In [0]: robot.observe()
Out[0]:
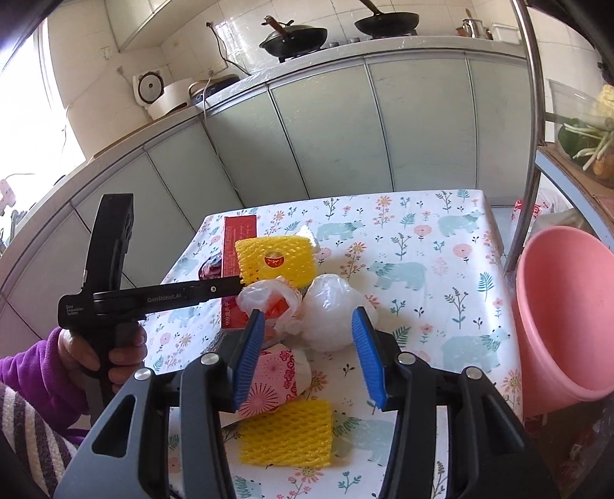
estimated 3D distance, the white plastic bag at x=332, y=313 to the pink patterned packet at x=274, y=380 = 6.9cm
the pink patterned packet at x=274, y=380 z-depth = 16.0cm
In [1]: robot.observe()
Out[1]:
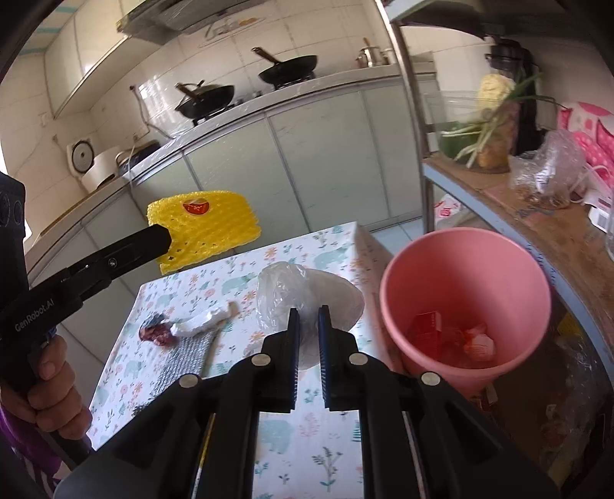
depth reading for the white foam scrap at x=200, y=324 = 30.6cm
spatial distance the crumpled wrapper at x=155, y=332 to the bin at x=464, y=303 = 52.8cm
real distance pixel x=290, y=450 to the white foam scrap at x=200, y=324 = 21.7cm
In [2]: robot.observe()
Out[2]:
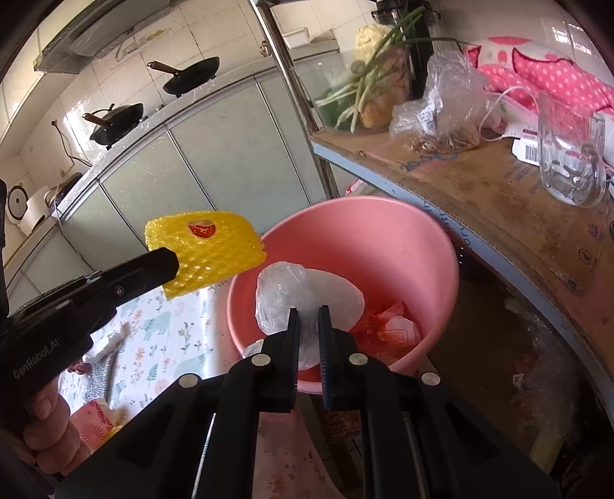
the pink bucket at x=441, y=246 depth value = 19.1cm
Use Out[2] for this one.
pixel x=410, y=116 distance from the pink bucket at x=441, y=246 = 15.1cm
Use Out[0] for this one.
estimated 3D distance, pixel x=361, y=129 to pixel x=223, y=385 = 95.1cm
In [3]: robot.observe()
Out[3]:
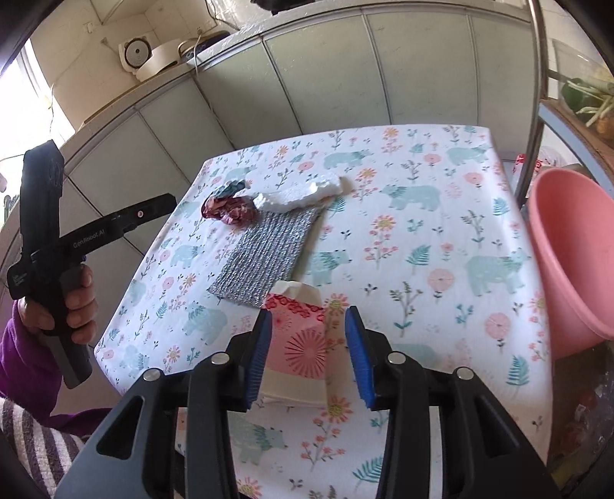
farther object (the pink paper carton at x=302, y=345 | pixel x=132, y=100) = pixel x=132, y=100
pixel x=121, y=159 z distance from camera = 54.6cm
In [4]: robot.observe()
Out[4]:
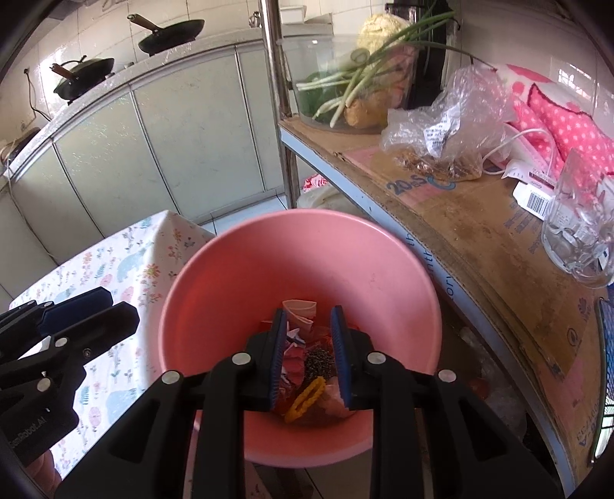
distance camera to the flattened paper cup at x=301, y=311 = 32.8cm
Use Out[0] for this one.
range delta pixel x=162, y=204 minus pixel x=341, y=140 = -12.0cm
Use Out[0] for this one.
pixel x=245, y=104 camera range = 83.3cm
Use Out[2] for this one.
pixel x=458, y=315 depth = 42.9cm
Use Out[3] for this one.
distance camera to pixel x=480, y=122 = 67.7cm
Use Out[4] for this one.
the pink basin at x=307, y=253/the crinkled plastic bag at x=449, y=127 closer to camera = the crinkled plastic bag
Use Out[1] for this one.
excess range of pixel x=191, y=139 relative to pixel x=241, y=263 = 40.0cm
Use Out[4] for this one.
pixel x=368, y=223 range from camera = 21.6cm
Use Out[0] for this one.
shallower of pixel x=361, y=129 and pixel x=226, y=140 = pixel x=361, y=129
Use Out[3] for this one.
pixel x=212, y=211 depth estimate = 27.6cm
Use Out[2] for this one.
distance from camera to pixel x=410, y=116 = 21.7cm
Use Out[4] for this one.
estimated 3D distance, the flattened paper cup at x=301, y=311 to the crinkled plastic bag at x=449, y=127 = 28.8cm
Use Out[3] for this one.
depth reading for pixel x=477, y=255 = 16.3cm
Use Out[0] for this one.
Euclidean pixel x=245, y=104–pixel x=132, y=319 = 98.8cm
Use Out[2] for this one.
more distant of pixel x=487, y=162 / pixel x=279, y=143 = pixel x=279, y=143
